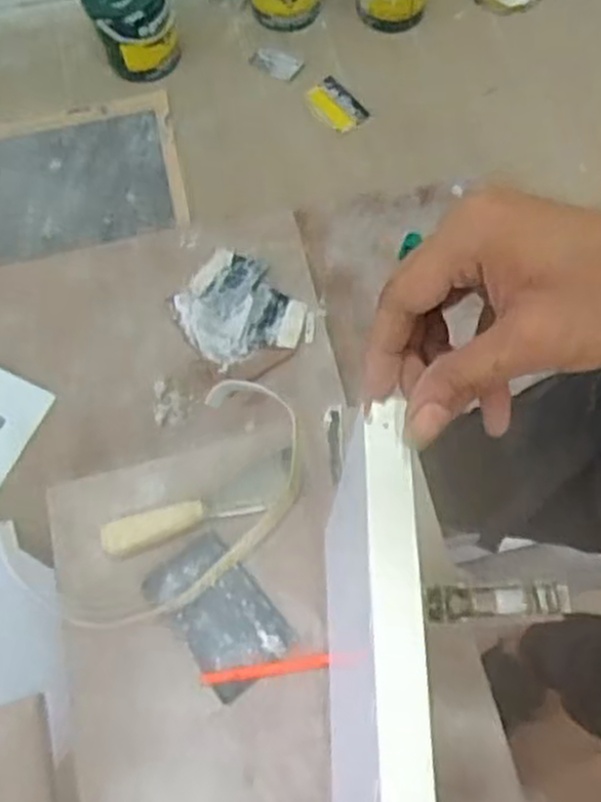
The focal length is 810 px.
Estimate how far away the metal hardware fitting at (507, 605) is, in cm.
34.9
